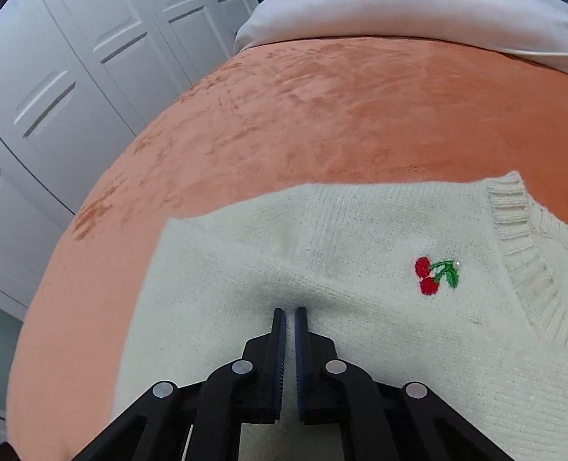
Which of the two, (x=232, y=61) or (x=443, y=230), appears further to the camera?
(x=232, y=61)

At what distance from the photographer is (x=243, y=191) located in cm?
17.0

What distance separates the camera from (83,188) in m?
0.728

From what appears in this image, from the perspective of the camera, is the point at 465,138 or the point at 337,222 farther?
the point at 465,138

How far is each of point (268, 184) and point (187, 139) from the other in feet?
0.489

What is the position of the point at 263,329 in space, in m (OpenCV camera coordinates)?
(-0.009, 0.043, 0.106)

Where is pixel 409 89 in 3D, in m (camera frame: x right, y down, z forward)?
(0.116, -0.137, 0.197)

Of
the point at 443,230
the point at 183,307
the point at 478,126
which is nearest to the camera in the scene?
the point at 443,230

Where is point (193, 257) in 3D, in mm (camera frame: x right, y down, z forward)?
(-50, 14, 136)

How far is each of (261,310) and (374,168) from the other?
105 mm

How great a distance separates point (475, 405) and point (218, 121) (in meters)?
0.307

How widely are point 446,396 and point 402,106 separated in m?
0.207

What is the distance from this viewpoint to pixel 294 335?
9.9 cm

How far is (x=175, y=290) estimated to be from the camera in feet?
0.430

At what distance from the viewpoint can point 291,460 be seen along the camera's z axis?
70mm

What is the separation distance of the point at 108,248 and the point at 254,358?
0.615 feet

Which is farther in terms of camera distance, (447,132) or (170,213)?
(170,213)

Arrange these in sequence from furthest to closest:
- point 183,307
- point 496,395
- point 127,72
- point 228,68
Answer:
point 127,72, point 228,68, point 183,307, point 496,395

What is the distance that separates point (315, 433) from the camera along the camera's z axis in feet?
0.244

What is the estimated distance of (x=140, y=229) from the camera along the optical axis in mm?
188

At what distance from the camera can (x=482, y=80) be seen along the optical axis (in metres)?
0.187

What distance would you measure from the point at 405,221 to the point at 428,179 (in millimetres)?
41

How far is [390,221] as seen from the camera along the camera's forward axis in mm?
113
